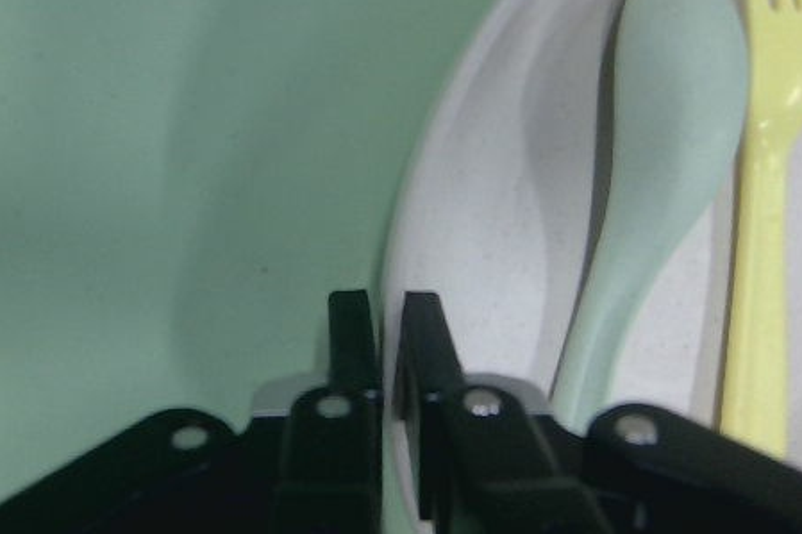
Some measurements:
[request] how far the fork handle at pixel (752, 402) from gripper fingers
A: 0.077 metres
B: 0.052 metres
C: 0.115 metres
D: 0.172 metres
[reply] C
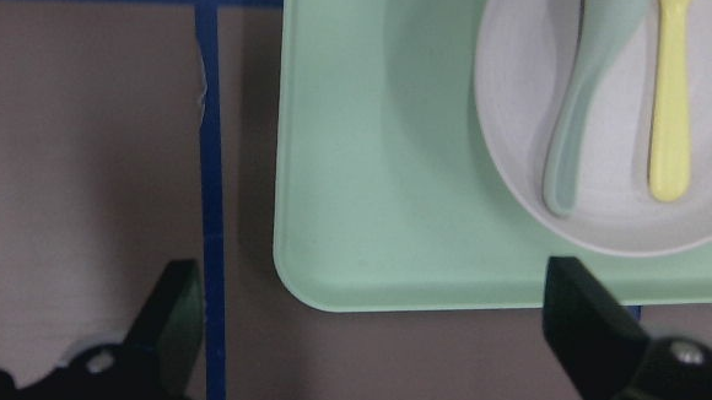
[request] how far the fork handle at pixel (669, 152) from gripper fingers
A: 0.127 metres
B: 0.380 metres
C: 0.220 metres
[reply] C
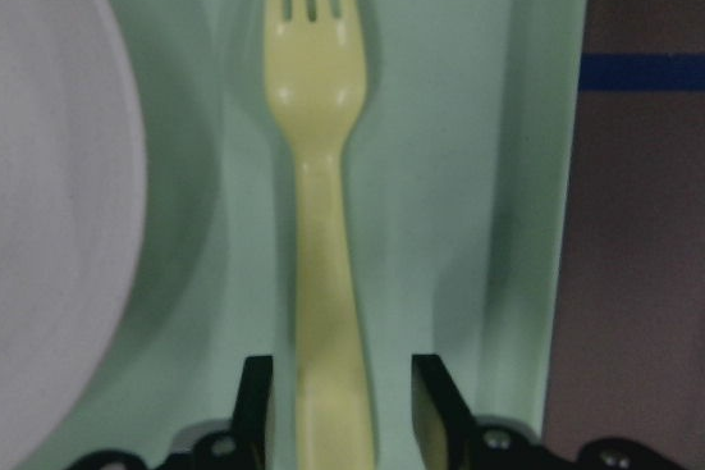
[request] how far the yellow fork at pixel (314, 53) from gripper fingers
A: 0.147 metres
B: 0.056 metres
C: 0.237 metres
D: 0.091 metres
[reply] D
